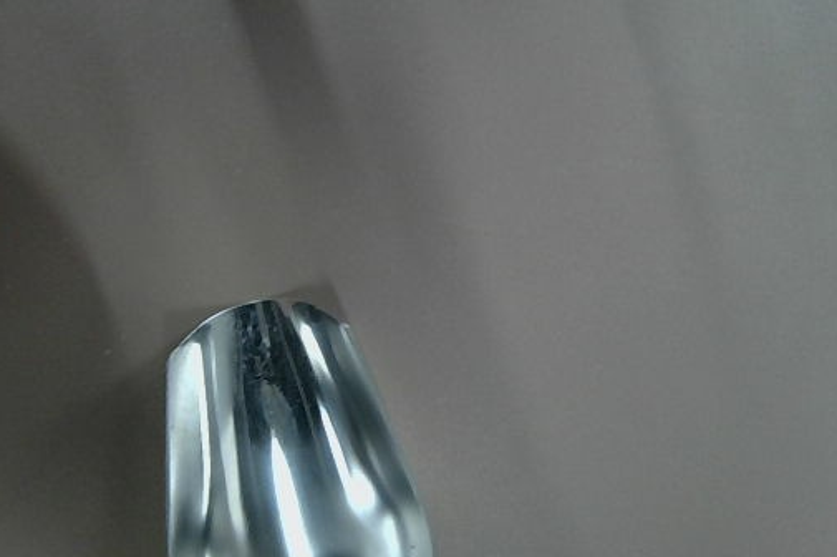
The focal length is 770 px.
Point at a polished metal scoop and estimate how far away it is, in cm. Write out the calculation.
Pixel: (300, 544)
Opposite edges: (170, 502), (417, 498)
Apparent size = sqrt((417 - 170)**2 + (502 - 498)**2) = 247 px
Physical size ~ 9.2 cm
Distance from the camera = focal length * physical size / apparent size = 770 * 9.2 / 247 = 28.7 cm
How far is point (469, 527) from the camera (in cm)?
33.0
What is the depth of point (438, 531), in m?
0.329
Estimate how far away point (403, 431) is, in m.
0.322
